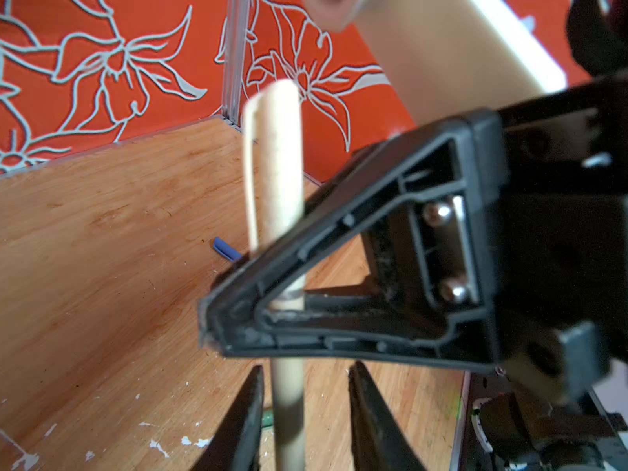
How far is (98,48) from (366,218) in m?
0.59

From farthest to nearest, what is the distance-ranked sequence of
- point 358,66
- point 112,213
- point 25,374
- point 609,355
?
point 358,66 → point 112,213 → point 25,374 → point 609,355

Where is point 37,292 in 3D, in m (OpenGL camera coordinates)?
(-0.328, -0.063, -0.302)

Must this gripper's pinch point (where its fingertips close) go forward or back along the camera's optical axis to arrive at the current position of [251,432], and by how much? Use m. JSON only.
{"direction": "back", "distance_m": 0.020}

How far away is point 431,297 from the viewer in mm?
78

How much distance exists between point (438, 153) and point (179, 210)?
459mm

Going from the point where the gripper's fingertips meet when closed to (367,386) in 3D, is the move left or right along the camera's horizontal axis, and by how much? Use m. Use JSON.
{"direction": "right", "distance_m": 0.021}

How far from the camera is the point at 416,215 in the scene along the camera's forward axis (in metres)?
0.07

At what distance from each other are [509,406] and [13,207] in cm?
68.5

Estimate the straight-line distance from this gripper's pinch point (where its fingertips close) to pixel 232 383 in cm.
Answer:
25.6

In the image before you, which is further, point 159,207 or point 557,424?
point 159,207

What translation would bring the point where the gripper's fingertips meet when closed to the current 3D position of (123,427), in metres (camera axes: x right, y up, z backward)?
(-0.181, -0.126, -0.159)

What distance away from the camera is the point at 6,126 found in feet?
1.25

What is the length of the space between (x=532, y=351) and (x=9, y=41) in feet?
2.01

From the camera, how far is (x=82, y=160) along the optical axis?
17.57 inches

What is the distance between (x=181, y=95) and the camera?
1.951 ft

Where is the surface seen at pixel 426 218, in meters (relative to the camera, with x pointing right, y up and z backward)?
(0.031, 0.004, -0.073)

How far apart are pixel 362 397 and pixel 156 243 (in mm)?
401

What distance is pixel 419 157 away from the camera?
6.6 centimetres

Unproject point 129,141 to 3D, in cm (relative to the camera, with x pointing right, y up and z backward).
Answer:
(-38.5, 18.3, -52.9)

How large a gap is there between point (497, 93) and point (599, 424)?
12.90 inches

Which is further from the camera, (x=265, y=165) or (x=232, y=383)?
(x=232, y=383)

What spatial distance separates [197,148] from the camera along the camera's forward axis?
567mm

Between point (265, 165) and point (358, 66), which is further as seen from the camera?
point (358, 66)

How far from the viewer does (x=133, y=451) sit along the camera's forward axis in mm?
247

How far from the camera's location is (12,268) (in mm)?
309

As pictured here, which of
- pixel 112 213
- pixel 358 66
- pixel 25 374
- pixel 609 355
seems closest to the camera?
pixel 609 355
